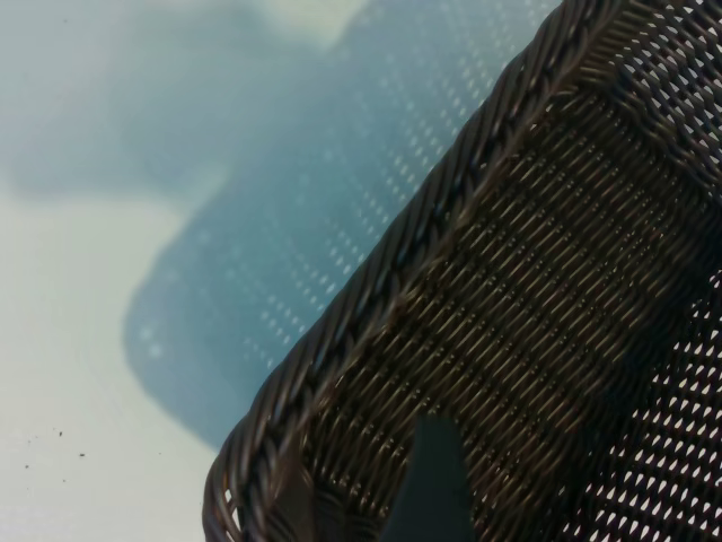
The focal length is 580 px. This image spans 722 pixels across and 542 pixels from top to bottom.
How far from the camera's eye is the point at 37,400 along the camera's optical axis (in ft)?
0.844

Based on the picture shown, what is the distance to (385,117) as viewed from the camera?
32.4 cm

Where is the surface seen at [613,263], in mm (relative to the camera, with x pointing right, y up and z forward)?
(147, -5, 351)

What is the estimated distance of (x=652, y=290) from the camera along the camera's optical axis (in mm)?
358

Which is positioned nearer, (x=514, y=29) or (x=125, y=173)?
(x=125, y=173)

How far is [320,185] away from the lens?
0.308 metres

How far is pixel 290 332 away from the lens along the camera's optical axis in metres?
0.297

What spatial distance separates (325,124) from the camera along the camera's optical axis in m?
0.312

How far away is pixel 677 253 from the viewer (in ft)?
1.197

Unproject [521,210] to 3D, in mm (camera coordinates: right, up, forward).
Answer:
(88, 26, 334)

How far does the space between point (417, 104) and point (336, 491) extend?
8.33 inches

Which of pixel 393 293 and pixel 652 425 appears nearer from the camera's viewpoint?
pixel 393 293

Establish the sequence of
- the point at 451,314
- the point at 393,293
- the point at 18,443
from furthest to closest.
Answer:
1. the point at 451,314
2. the point at 18,443
3. the point at 393,293

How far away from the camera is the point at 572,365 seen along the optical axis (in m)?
0.339

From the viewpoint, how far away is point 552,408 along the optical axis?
0.333 metres

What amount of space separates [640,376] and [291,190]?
23.3cm

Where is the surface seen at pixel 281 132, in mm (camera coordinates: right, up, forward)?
(-45, 64, 304)

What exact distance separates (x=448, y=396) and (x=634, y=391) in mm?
121

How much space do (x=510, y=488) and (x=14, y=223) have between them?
28.2cm

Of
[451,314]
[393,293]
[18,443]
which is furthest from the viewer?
[451,314]

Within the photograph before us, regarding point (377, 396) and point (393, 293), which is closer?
point (393, 293)

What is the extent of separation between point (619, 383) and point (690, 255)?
95 millimetres

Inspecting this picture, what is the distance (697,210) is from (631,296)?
0.255 ft
